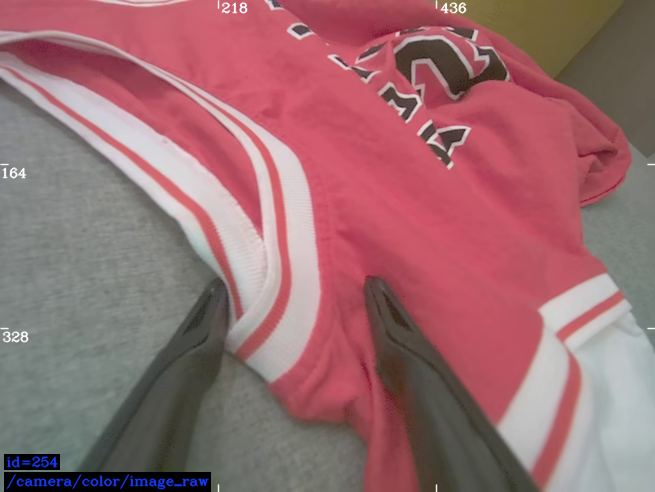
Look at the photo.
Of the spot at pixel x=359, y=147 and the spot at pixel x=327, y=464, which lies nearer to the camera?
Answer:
the spot at pixel x=327, y=464
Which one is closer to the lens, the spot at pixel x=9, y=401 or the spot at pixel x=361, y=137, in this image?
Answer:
the spot at pixel x=9, y=401
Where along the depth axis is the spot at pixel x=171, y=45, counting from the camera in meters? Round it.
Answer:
around 0.15 m
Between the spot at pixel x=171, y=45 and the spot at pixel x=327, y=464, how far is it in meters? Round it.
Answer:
around 0.18 m
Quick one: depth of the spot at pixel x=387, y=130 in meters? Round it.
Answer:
around 0.14 m
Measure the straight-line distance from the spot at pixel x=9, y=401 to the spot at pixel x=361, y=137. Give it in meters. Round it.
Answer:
around 0.14 m
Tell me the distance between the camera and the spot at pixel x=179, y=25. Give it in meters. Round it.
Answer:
around 0.16 m
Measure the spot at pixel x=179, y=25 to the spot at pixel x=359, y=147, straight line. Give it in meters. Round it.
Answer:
around 0.11 m
